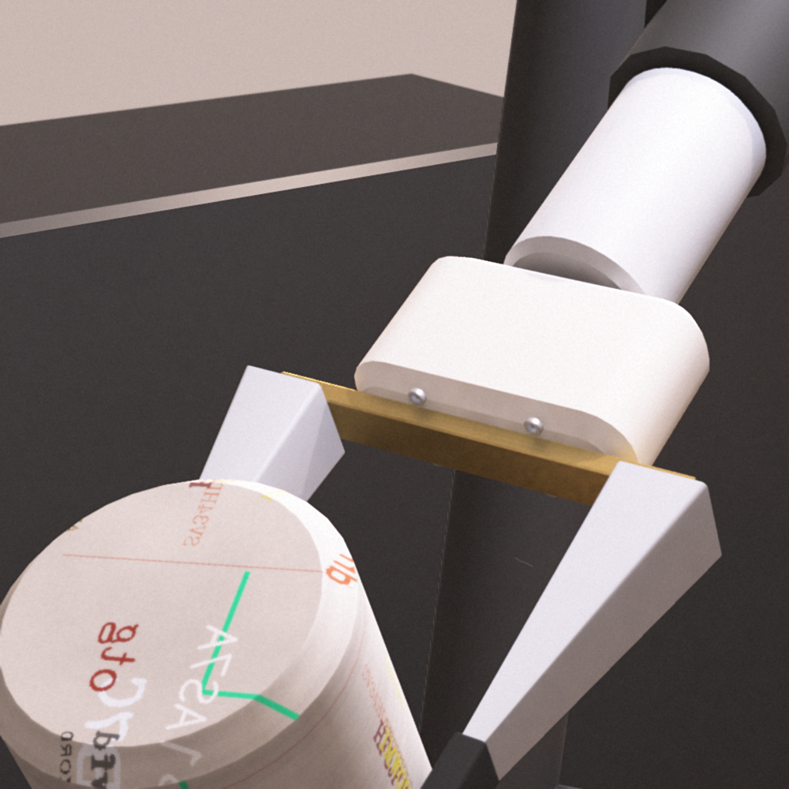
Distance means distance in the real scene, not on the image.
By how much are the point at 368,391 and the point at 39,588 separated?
0.134 meters

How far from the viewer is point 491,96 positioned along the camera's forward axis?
691.8 centimetres

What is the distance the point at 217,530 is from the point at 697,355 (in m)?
0.154

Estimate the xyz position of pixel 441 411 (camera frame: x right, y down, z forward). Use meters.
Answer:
(0.012, 0.004, 0.591)

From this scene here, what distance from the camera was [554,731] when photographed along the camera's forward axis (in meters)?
0.874

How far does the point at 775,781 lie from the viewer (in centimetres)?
173.6

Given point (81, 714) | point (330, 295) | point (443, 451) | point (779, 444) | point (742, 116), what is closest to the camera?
point (81, 714)

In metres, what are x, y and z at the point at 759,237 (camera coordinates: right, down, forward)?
(0.238, -0.102, 1.515)

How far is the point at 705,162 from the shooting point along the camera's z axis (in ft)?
2.051

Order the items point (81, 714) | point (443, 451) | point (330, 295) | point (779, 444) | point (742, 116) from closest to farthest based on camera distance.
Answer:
point (81, 714) < point (443, 451) < point (742, 116) < point (330, 295) < point (779, 444)

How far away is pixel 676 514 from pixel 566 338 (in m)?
0.066

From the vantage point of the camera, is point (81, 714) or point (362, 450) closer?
point (81, 714)

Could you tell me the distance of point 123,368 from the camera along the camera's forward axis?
113.6 centimetres

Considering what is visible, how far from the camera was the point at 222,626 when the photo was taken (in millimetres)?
475

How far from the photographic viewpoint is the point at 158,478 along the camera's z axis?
1174mm

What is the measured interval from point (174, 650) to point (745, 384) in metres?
1.115

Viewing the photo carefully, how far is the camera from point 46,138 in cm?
597.1

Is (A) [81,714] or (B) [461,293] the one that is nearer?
(A) [81,714]

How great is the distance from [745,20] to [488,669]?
1.001 feet

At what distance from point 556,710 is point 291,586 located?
86 millimetres

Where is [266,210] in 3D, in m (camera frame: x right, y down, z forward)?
(-0.065, -0.094, 1.177)

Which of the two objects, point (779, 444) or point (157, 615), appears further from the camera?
point (779, 444)

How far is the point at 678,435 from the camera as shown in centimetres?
151.0
